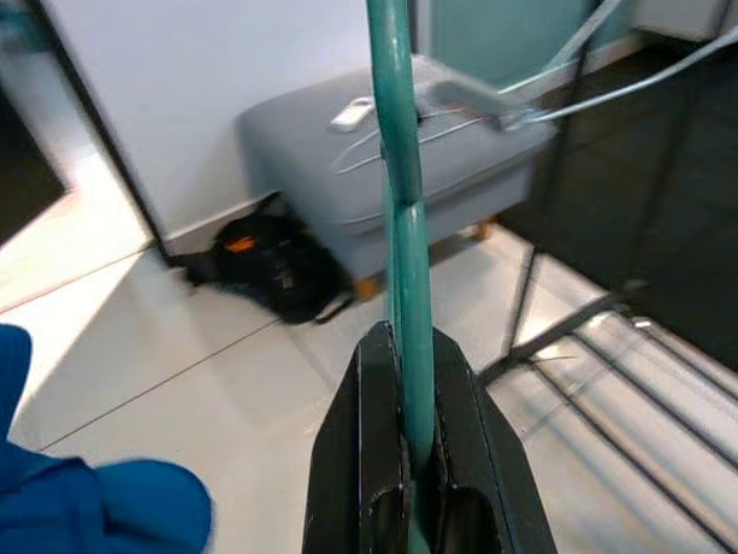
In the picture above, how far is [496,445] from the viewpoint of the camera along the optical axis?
7.2 cm

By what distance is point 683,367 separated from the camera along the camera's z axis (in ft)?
2.896

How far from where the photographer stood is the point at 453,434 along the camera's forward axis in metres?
0.071

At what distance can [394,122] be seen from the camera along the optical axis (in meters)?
0.065

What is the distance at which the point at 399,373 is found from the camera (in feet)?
0.267

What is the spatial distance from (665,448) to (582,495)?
0.531 ft

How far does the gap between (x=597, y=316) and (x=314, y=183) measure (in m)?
0.617

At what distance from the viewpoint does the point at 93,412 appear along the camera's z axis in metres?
0.951

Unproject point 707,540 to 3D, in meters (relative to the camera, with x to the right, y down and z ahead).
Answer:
(0.482, 0.375, 0.700)

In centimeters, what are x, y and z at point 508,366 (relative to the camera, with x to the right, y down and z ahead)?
(26.0, 16.7, 90.9)

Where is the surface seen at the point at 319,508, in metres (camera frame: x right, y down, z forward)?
(-0.007, 0.031, 0.066)

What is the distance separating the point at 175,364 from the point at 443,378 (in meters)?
1.031

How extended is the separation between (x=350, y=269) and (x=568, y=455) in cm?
50.0

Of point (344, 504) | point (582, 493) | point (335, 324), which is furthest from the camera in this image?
point (335, 324)

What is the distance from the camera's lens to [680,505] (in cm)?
72.6

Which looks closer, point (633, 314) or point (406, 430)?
point (406, 430)

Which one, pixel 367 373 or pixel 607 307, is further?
pixel 607 307

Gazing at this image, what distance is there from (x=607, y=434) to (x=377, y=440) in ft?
2.864

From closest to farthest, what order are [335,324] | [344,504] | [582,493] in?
[344,504] < [582,493] < [335,324]

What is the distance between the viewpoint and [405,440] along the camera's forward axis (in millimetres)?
71

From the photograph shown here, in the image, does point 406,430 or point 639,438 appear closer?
point 406,430

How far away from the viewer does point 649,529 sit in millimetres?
718
